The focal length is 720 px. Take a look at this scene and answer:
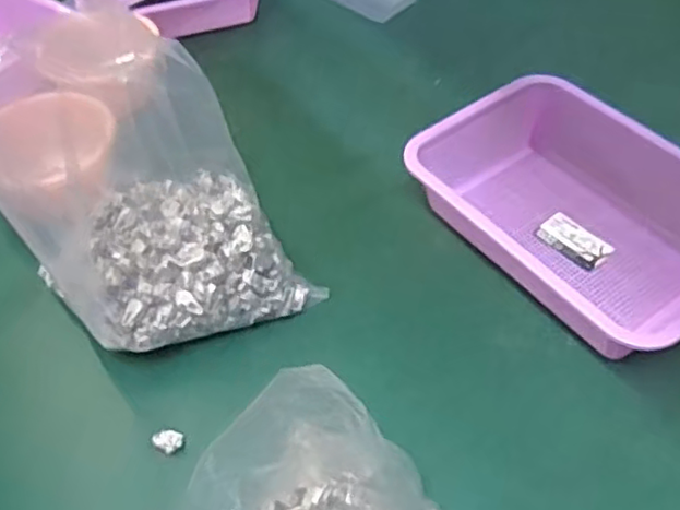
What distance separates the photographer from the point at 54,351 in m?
0.68

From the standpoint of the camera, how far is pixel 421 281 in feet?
2.38

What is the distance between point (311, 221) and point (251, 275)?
13.7 centimetres

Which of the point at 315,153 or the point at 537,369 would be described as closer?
the point at 537,369

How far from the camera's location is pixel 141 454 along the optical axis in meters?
0.61

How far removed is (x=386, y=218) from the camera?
770mm

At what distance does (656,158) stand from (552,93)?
0.13 m

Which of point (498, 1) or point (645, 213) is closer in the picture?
point (645, 213)

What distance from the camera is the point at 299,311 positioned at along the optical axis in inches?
27.38

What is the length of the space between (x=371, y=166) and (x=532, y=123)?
0.607 feet

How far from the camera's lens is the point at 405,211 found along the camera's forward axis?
775 millimetres

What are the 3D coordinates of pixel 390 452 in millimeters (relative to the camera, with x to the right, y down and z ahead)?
(36, 144, 554)

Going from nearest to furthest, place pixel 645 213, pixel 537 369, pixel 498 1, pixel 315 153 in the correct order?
pixel 537 369 → pixel 645 213 → pixel 315 153 → pixel 498 1

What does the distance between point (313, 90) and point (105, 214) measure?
0.35m

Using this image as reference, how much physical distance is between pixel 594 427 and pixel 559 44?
54.0cm

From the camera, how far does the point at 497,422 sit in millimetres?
633

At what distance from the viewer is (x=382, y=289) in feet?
2.37

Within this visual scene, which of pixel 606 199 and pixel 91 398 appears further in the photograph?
pixel 606 199

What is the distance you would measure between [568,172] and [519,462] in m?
0.34

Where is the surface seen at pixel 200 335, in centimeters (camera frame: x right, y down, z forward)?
(-12.5, 7.0, 64.4)

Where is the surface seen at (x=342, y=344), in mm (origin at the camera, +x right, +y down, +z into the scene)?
(1, 81, 679)

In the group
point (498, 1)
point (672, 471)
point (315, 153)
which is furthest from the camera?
point (498, 1)

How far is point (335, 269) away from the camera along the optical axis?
73.7 cm
